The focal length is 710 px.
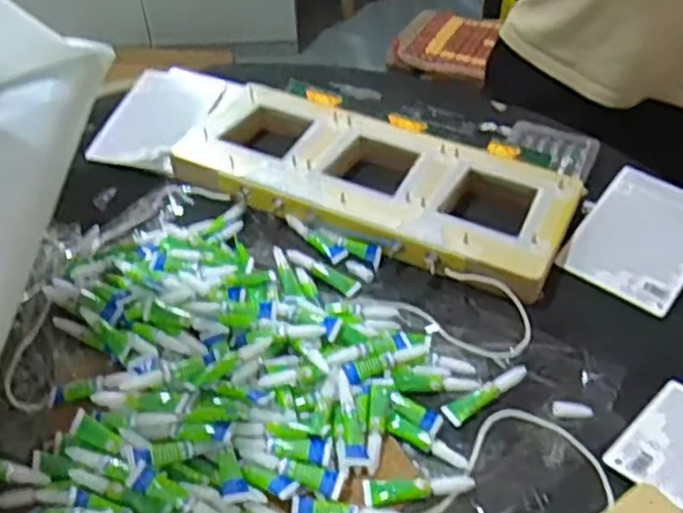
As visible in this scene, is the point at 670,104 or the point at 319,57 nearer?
the point at 670,104

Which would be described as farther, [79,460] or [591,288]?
[591,288]

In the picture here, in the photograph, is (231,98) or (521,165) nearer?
(521,165)

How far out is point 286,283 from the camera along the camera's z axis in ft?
2.233

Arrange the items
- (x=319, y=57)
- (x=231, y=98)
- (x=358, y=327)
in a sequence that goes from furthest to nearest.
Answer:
(x=319, y=57), (x=231, y=98), (x=358, y=327)

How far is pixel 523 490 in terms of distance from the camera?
21.39 inches

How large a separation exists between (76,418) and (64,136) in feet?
0.822

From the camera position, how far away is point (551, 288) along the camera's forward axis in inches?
27.80

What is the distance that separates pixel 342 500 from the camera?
525 mm

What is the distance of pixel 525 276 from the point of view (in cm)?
65.4

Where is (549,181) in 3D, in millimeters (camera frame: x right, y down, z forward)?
(220, -79, 745)

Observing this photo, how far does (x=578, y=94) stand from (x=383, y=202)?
0.372m

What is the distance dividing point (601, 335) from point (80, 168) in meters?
0.595

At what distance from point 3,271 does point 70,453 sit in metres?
0.151

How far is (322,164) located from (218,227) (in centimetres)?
13.2

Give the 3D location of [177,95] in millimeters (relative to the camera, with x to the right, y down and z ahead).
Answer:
(-208, -204, 905)

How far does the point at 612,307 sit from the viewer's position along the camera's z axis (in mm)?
676

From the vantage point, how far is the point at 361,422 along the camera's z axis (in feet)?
1.862

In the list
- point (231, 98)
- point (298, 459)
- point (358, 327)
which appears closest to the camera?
point (298, 459)

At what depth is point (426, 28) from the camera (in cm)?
136.4

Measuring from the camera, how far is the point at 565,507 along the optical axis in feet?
1.749

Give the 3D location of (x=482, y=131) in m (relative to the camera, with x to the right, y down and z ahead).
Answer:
(0.175, -0.154, 0.872)

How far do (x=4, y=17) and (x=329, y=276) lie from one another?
1.195 feet
